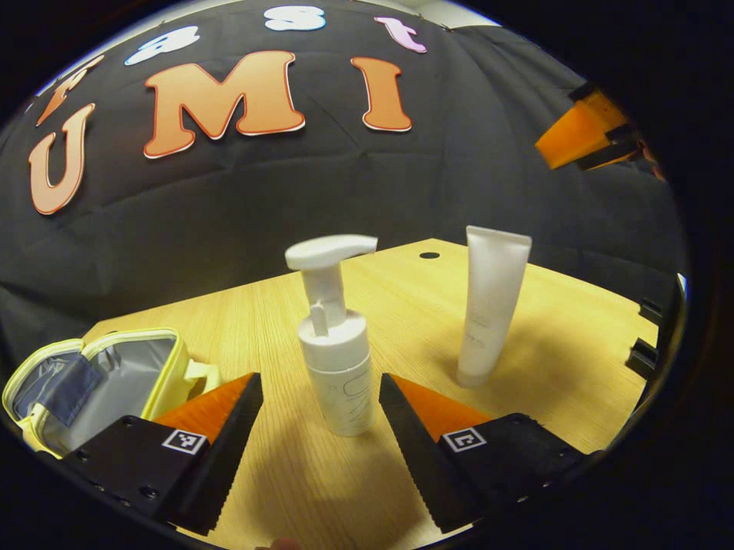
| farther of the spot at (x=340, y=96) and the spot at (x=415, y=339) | The spot at (x=340, y=96) |
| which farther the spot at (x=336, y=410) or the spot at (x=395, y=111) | The spot at (x=395, y=111) |
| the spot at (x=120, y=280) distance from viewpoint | 391 millimeters |
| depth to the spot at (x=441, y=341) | 331 millimeters |
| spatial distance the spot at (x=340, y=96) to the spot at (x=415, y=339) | 658 millimeters |
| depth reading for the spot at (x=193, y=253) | 467 millimeters |
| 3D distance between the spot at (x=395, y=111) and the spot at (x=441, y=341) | 690 millimeters |
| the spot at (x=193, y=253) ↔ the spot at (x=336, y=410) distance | 525 millimeters |
